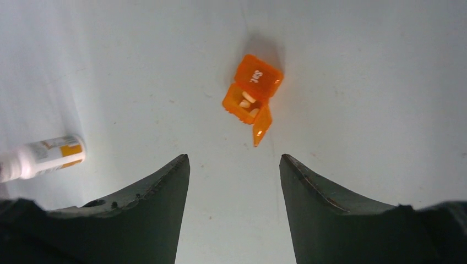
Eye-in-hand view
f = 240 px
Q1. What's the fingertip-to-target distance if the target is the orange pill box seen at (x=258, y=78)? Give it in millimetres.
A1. 95 millimetres

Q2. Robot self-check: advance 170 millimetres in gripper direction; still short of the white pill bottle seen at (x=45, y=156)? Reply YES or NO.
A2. NO

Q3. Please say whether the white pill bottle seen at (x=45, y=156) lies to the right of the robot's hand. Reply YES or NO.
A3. NO

